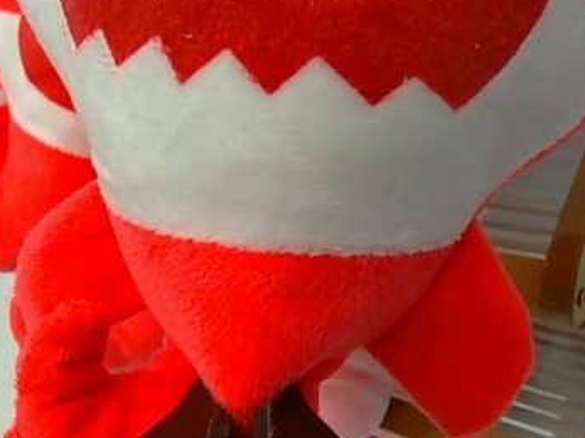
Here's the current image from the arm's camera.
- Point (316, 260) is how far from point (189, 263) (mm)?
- The vector from point (189, 263) to point (316, 260) has a length of 20 millimetres.
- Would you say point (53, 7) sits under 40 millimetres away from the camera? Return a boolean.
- false
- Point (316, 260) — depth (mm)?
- The range from the camera to point (316, 260) is 104 millimetres.
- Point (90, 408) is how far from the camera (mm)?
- From where the picture was taken, point (90, 408) is about 130 millimetres away.
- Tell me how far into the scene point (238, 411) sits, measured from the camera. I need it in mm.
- Point (238, 411) appears at a camera distance of 101 millimetres.
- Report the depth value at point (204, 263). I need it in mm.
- The camera is separated from point (204, 263) by 104 millimetres.
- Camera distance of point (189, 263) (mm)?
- In camera coordinates, point (189, 263) has a depth of 104 millimetres.
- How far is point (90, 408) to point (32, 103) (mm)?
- Taking depth into account, point (90, 408) and point (32, 103) are 240 millimetres apart.
